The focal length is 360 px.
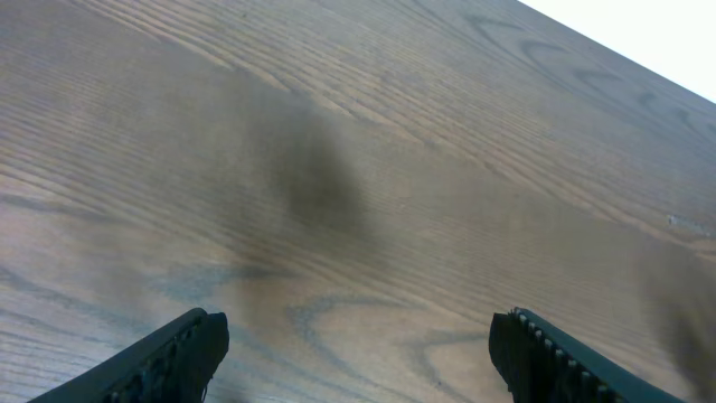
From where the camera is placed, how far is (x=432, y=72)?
18.25 inches

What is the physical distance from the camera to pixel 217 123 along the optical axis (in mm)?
346

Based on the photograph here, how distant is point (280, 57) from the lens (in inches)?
15.61

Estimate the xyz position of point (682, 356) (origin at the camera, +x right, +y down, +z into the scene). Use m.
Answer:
(0.386, 0.185, 0.432)

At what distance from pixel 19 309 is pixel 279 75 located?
0.961 feet

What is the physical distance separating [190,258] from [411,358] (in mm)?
210

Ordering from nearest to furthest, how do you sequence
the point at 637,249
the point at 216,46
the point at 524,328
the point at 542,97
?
the point at 524,328 → the point at 216,46 → the point at 637,249 → the point at 542,97

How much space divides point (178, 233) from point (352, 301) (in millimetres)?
161

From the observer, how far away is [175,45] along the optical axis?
0.361 meters

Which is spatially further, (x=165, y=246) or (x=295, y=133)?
(x=295, y=133)

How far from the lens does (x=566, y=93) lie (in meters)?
0.541

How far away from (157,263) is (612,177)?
0.568 metres

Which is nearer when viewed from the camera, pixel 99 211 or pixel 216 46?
pixel 99 211

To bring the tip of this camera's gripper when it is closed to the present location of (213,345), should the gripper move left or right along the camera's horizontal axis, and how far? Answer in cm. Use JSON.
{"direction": "left", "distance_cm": 3.8}

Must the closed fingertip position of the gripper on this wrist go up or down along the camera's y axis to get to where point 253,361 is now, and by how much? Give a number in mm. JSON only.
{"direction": "down", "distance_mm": 92}

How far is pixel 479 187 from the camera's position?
1.385ft

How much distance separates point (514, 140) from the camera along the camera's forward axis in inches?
18.43

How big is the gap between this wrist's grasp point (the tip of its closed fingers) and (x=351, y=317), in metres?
0.238

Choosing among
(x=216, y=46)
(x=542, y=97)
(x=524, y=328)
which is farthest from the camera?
(x=542, y=97)

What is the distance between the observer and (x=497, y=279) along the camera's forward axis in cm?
38.6

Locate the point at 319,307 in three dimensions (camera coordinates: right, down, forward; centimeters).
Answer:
(-3.7, 9.1, 31.7)

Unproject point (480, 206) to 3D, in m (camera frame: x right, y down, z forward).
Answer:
(0.135, 0.005, 0.412)

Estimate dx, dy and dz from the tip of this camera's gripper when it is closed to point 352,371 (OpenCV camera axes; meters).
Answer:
(-0.006, 0.109, 0.212)

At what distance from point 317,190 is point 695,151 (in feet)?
2.150

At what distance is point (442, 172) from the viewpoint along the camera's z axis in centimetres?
41.2

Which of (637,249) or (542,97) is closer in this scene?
(637,249)
